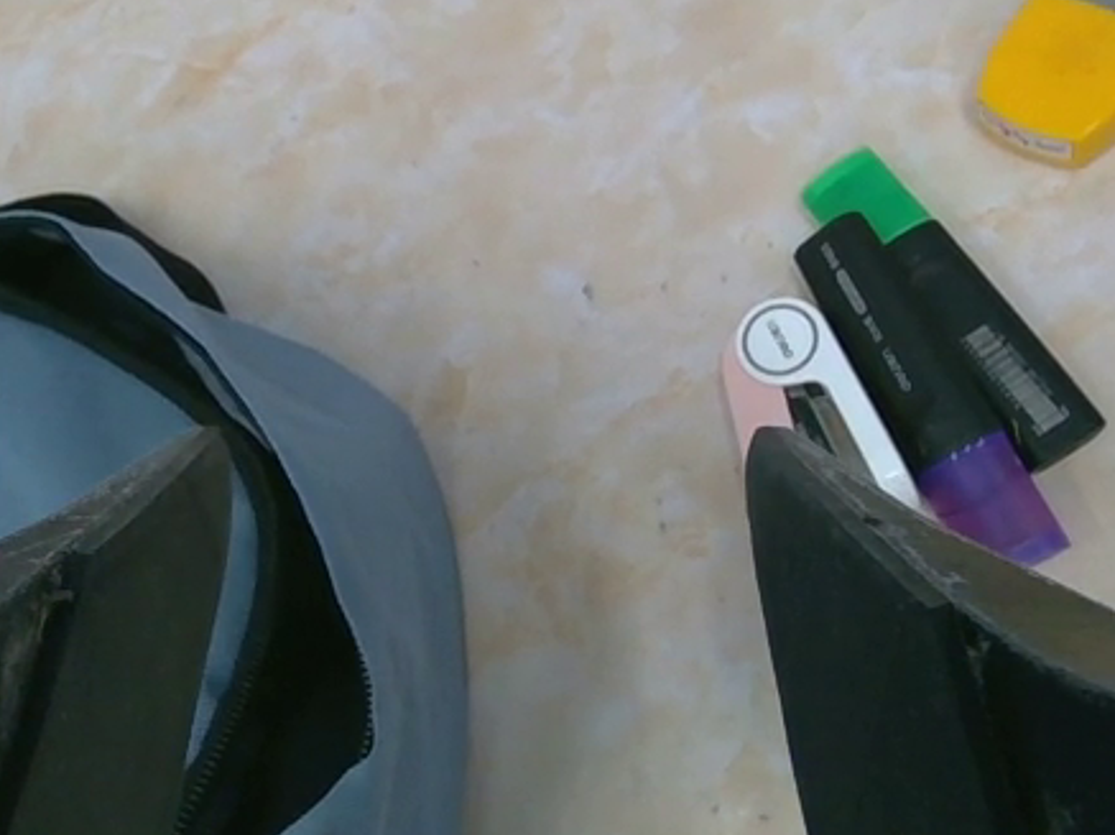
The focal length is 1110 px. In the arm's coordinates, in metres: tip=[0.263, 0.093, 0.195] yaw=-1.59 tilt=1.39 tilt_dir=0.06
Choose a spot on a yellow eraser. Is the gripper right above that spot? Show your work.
Yellow eraser: at (1080, 62)
Where the gripper would land: (762, 680)
Offset right in the image ≈ 0.114 m
Offset up in the image ≈ 0.158 m
Image right, in the arm's axes = (cos(yaw), sin(yaw)) = (cos(-1.59), sin(-1.59)) = (-0.019, -1.000)
Image up, in the arm's axes = (-sin(yaw), cos(yaw)) = (1.000, -0.019)
Move = offset right · image right + offset up · image up = 0.114 · (-0.019, -1.000) + 0.158 · (1.000, -0.019) = (0.156, -0.117) m
New position = tip + move = (0.263, 0.093) + (0.156, -0.117) = (0.419, -0.024) m
Length of the move = √(0.156² + (-0.117)²) = 0.195 m
Lined up (within 0.02 m)? 0.195 ≥ 0.02, so no
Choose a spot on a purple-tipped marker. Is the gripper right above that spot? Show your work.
Purple-tipped marker: at (981, 491)
Where the gripper would land: (762, 680)
Offset right in the image ≈ 0.063 m
Offset up in the image ≈ 0.038 m
Image right, in the arm's axes = (cos(yaw), sin(yaw)) = (cos(-1.59), sin(-1.59)) = (-0.019, -1.000)
Image up, in the arm's axes = (-sin(yaw), cos(yaw)) = (1.000, -0.019)
Move = offset right · image right + offset up · image up = 0.063 · (-0.019, -1.000) + 0.038 · (1.000, -0.019) = (0.037, -0.064) m
New position = tip + move = (0.263, 0.093) + (0.037, -0.064) = (0.300, 0.029) m
Length of the move = √(0.037² + (-0.064)²) = 0.074 m
Lined up (within 0.02 m)? 0.074 ≥ 0.02, so no
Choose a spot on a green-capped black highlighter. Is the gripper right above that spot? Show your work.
Green-capped black highlighter: at (945, 320)
Where the gripper would land: (762, 680)
Offset right in the image ≈ 0.063 m
Offset up in the image ≈ 0.087 m
Image right, in the arm's axes = (cos(yaw), sin(yaw)) = (cos(-1.59), sin(-1.59)) = (-0.019, -1.000)
Image up, in the arm's axes = (-sin(yaw), cos(yaw)) = (1.000, -0.019)
Move = offset right · image right + offset up · image up = 0.063 · (-0.019, -1.000) + 0.087 · (1.000, -0.019) = (0.086, -0.065) m
New position = tip + move = (0.263, 0.093) + (0.086, -0.065) = (0.349, 0.028) m
Length of the move = √(0.086² + (-0.065)²) = 0.108 m
Lined up (within 0.02 m)? 0.108 ≥ 0.02, so no
